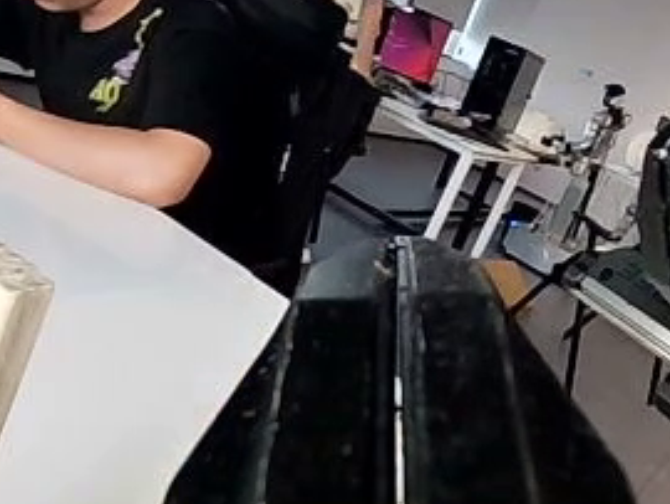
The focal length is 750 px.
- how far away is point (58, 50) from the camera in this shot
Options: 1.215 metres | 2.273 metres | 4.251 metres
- 1.215 metres
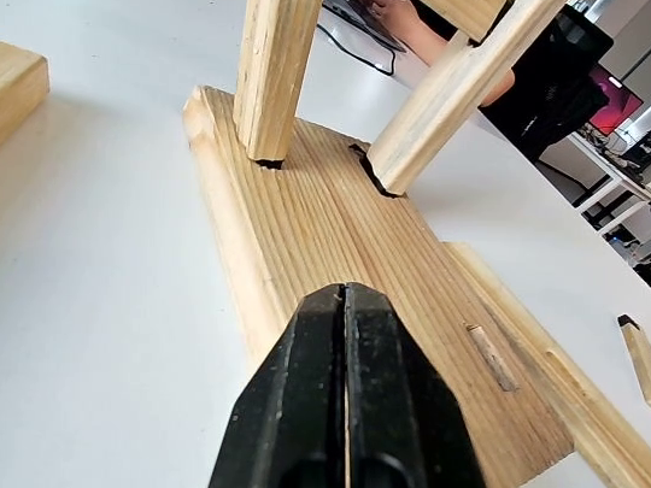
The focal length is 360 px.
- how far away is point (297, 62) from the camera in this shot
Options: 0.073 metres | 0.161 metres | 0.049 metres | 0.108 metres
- 0.161 metres
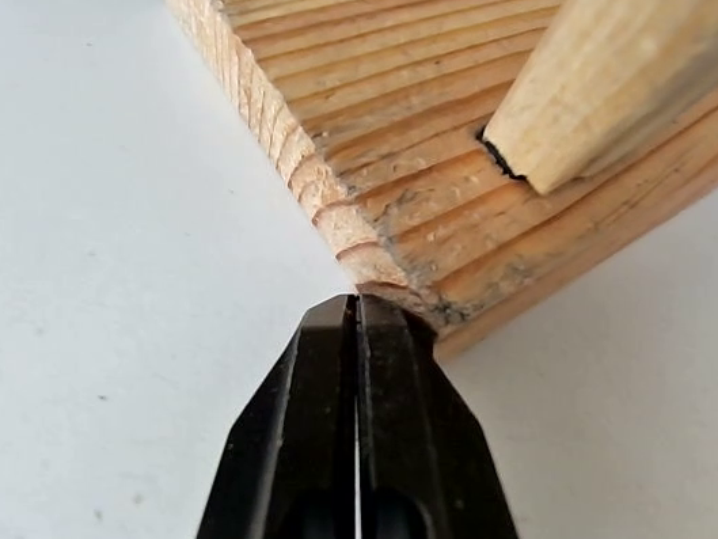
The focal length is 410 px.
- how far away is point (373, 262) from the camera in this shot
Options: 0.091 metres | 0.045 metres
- 0.091 metres
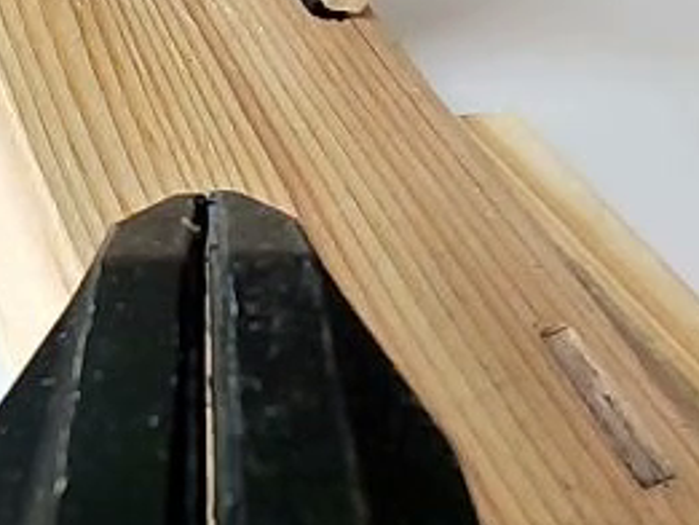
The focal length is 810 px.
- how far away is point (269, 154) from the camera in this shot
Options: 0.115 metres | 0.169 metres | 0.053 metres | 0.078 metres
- 0.169 metres
